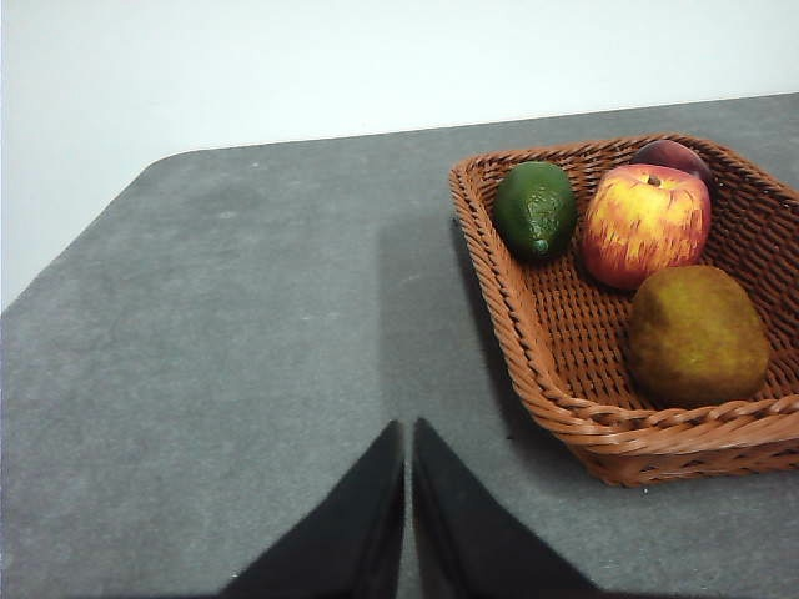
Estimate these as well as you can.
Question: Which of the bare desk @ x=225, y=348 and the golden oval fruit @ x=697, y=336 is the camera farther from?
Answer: The farther one is the bare desk.

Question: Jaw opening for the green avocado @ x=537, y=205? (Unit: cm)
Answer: 5.4cm, roughly.

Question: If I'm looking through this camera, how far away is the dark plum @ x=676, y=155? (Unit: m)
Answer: Somewhere near 0.369m.

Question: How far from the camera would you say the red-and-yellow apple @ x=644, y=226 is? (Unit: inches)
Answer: I'd estimate 12.2in.

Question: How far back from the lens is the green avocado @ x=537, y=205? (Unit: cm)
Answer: It's 36.1cm away.

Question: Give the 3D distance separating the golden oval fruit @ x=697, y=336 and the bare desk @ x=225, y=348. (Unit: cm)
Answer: Roughly 26.1cm.

